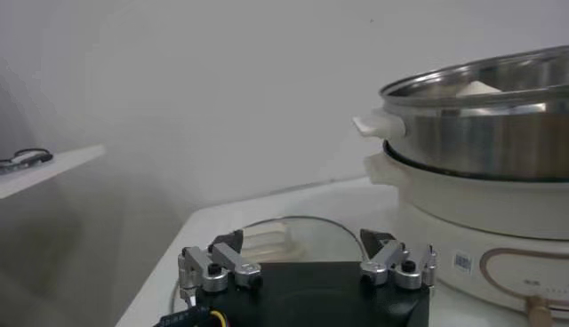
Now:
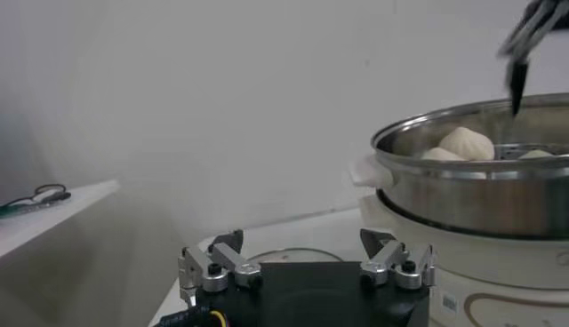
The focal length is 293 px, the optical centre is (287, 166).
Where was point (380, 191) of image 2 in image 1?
[387, 146]
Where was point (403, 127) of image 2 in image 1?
[414, 83]
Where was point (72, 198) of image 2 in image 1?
[53, 161]
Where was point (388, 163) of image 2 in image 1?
[398, 110]
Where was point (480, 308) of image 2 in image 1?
[497, 266]
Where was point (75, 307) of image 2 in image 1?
[64, 281]
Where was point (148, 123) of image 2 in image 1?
[137, 86]
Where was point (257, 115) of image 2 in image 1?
[254, 77]
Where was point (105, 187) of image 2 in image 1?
[91, 150]
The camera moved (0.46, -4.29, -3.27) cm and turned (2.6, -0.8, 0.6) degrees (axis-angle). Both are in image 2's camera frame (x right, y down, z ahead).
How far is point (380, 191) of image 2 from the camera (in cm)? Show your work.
Same point in image 1: (387, 146)
Lens distortion: small
With the camera's turn undone = (387, 146) rotated by (-2.6, 0.8, -0.6) degrees = (391, 158)
Disparity in y = 158 - 191 = -33 px
Pixels from centre = 158 - 166 = -8 px
Depth = (focal length × move down - pixels from centre × move ahead) / disparity = (293 × (-4.29) - (-8) × (-3.27)) / (-33) = (-1256.97 - 26.16) / (-33) = -1283.13 / (-33) = 38.9 cm
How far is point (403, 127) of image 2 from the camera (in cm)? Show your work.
Same point in image 1: (414, 83)
Lens distortion: small
With the camera's turn undone = (414, 83) rotated by (-2.6, 0.8, -0.6) degrees = (417, 95)
Disparity in y = 95 - 127 = -32 px
Pixels from centre = 95 - 166 = -71 px
Depth = (focal length × move down - pixels from centre × move ahead) / disparity = (293 × (-4.29) - (-71) × (-3.27)) / (-32) = (-1256.97 - 232.17) / (-32) = -1489.14 / (-32) = 46.5 cm
